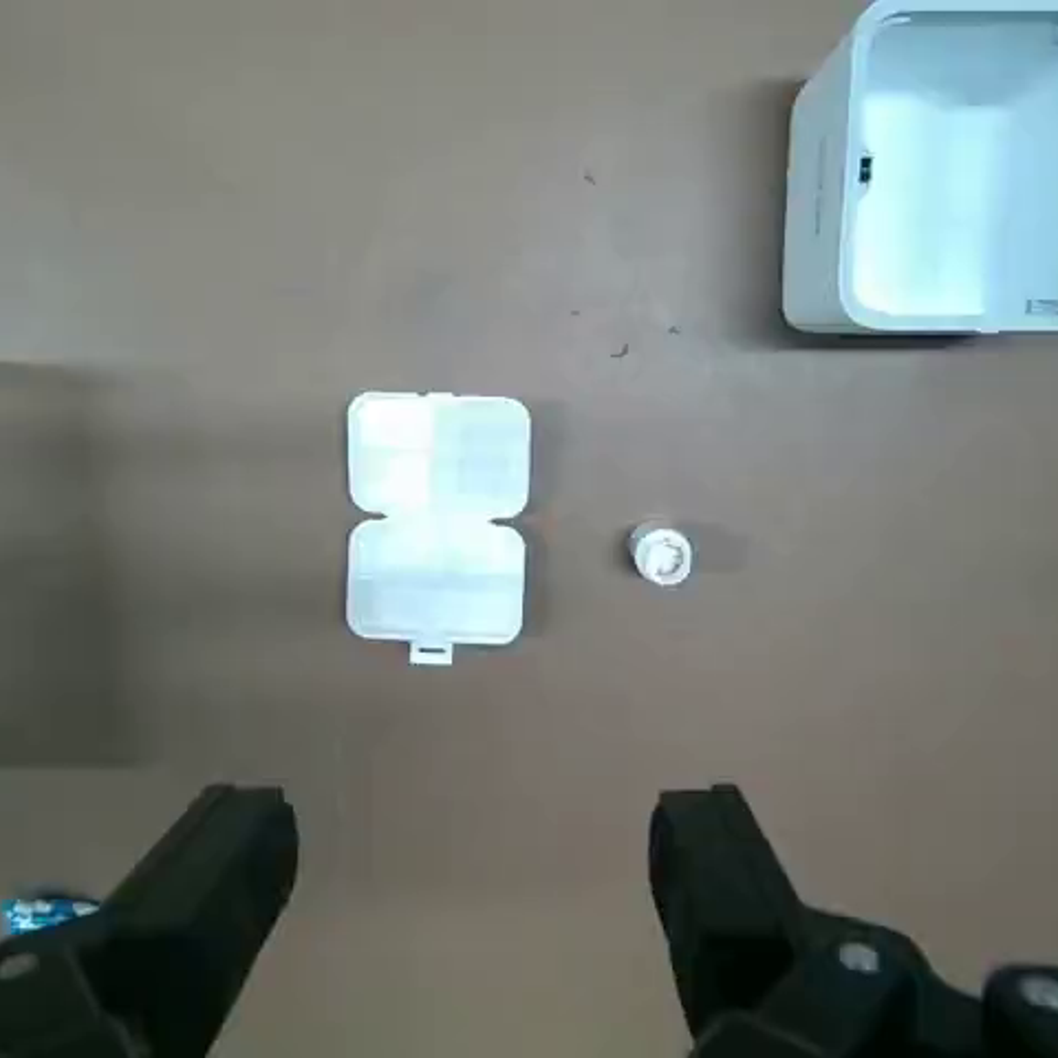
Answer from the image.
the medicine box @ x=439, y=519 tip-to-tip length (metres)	0.164
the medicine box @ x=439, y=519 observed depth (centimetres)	53.2
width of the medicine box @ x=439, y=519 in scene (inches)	3.9
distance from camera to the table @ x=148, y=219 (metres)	0.509
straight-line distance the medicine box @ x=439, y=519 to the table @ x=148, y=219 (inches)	9.9
